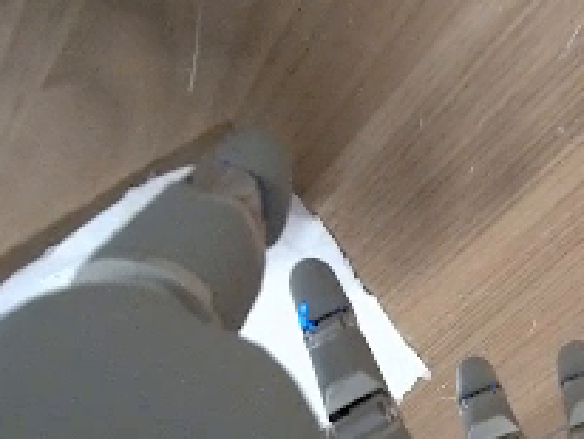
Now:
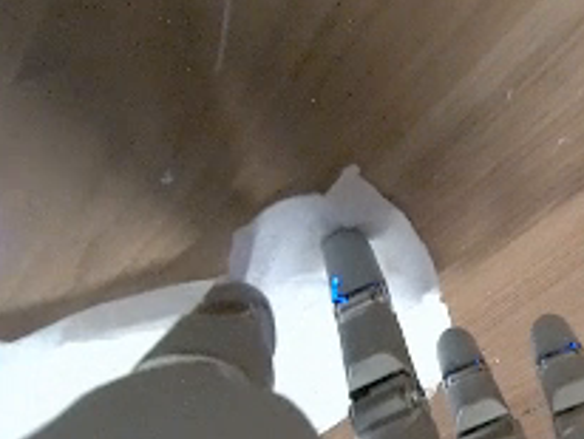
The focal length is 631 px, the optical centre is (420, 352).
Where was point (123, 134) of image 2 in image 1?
[118, 136]
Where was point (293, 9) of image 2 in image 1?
[245, 43]
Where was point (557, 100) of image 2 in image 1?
[462, 131]
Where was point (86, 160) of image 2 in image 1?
[89, 155]
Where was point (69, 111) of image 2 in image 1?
[79, 114]
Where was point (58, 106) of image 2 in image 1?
[71, 108]
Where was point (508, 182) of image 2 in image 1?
[434, 205]
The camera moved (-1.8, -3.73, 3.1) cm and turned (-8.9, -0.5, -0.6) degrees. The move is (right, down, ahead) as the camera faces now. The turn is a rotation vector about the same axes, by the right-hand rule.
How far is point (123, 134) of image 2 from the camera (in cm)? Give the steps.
In image 1: (118, 136)
Lens distortion: small, but non-square pixels can throw off triangulation
Depth by eye ≈ 12.0 cm
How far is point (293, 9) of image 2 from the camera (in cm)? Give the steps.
In image 1: (245, 43)
Lens distortion: small, but non-square pixels can throw off triangulation
Depth by eye ≈ 10.8 cm
